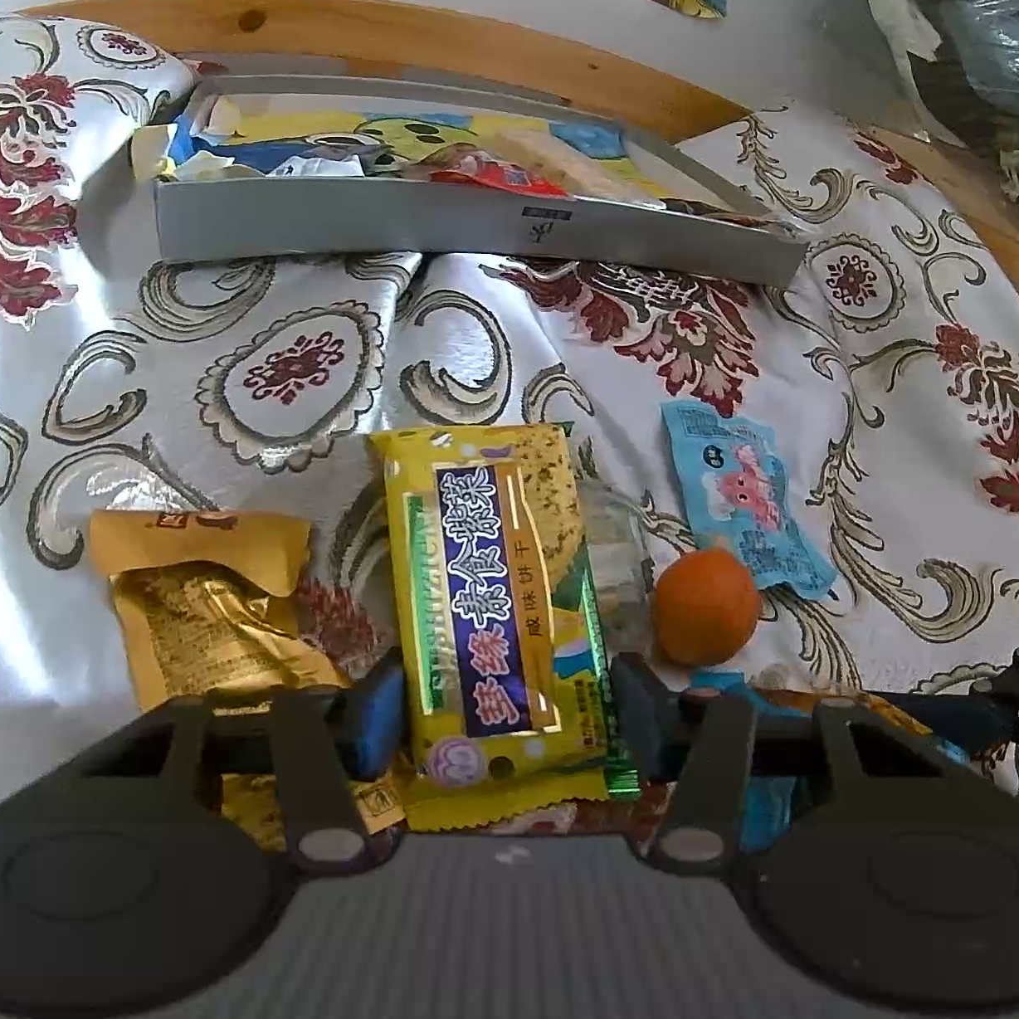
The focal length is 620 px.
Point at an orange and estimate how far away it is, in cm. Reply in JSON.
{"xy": [704, 605], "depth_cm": 17.9}
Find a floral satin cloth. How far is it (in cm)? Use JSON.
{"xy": [989, 511], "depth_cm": 23.8}
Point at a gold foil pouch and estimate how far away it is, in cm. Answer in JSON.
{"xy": [201, 586], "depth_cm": 14.2}
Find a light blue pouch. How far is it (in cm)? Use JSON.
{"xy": [731, 474], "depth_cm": 23.1}
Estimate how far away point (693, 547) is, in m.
0.221
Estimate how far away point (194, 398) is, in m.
0.176
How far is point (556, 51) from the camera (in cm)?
40.8
